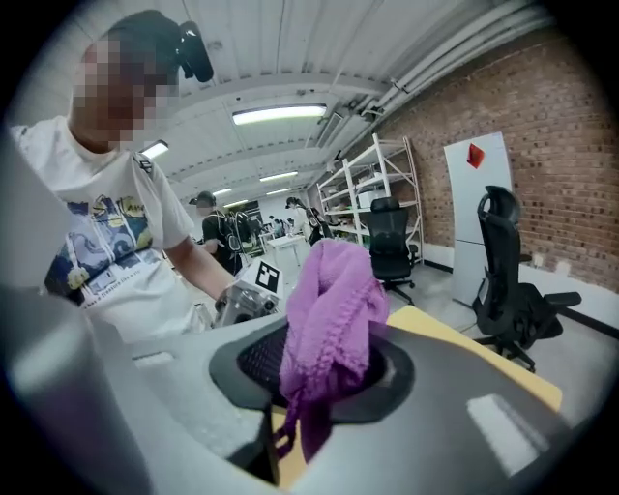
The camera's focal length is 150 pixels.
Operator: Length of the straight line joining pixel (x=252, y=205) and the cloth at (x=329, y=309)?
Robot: ~532 cm
